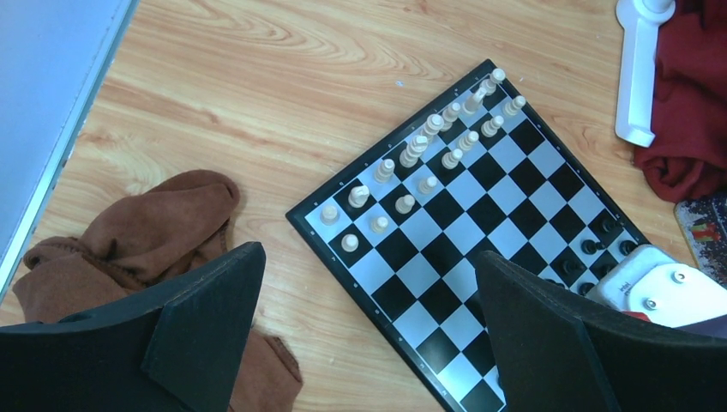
The straight-line distance between the gripper tips and the brown cloth at (153,238) is 25 centimetres.
Measured along the approach axis, the fingertips are short of the black-and-white checkered board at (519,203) by 17 centimetres.
The left-right offset of the black-and-white checkered board with respect to the end effector is 15 centimetres right.
